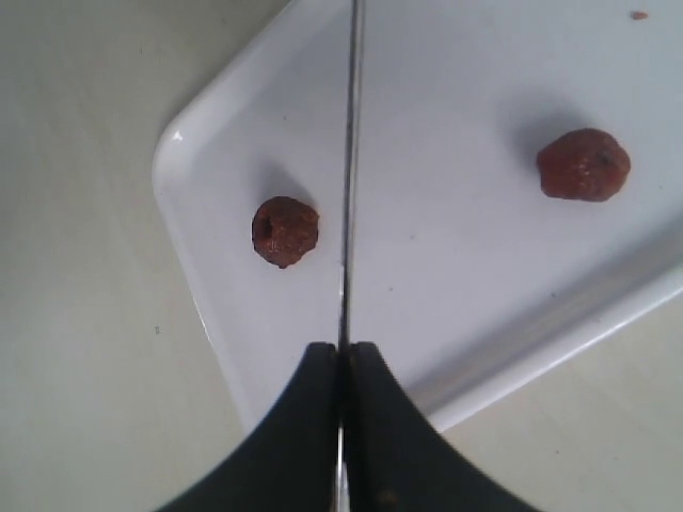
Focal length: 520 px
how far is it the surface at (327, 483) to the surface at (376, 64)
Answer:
20.0cm.
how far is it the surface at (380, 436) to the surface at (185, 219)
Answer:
22.1cm.
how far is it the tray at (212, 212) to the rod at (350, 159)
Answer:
8.2cm.
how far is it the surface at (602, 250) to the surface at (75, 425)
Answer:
28.1cm.
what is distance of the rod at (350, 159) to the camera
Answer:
23.2cm.
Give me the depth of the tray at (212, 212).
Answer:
26.9cm.
